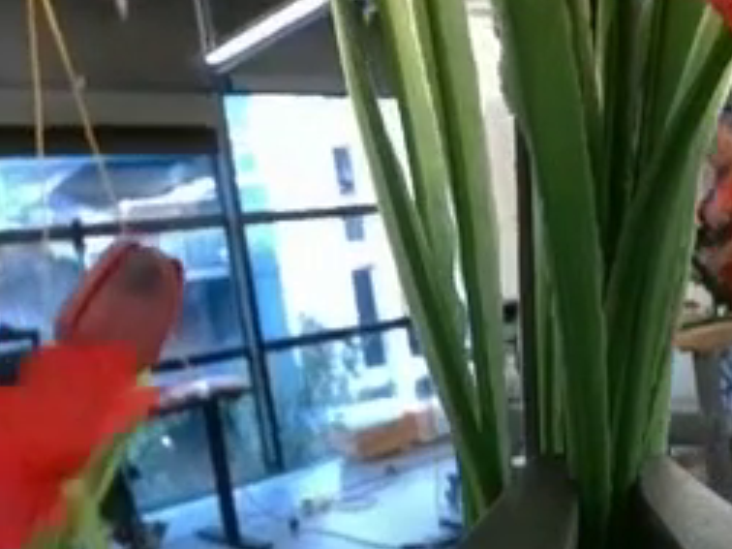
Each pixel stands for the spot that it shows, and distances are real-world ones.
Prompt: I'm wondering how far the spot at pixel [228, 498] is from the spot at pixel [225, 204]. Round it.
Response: ~5 ft

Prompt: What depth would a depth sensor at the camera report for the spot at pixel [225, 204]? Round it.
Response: Roughly 17 ft from the viewpoint.

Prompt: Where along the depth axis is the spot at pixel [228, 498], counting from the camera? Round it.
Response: 15 ft or so.

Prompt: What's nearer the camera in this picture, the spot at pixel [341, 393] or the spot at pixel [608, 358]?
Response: The spot at pixel [608, 358] is nearer the lens.

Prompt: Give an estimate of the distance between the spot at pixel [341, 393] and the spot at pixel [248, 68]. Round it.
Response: Best guess: 6 ft.

